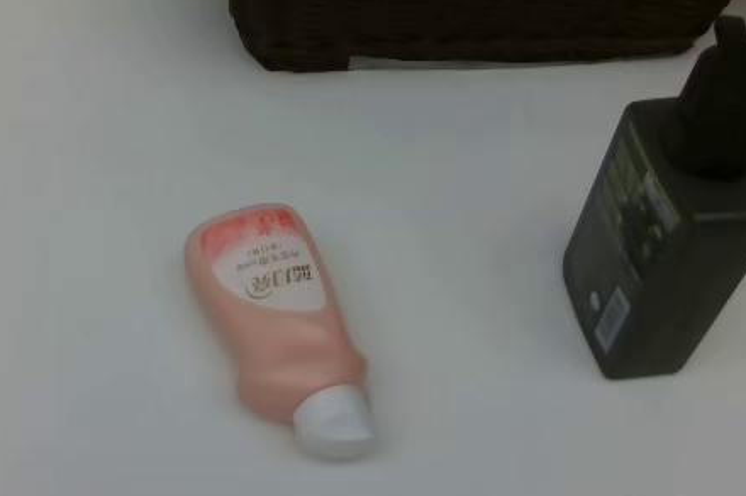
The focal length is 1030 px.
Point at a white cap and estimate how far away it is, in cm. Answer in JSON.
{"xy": [336, 424], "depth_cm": 37.9}
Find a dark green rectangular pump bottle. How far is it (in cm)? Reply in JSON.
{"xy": [667, 244], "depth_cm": 35.6}
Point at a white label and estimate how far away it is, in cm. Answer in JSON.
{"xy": [272, 275], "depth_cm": 41.4}
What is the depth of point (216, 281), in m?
0.418
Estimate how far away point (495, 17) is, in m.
0.501
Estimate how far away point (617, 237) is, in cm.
39.1
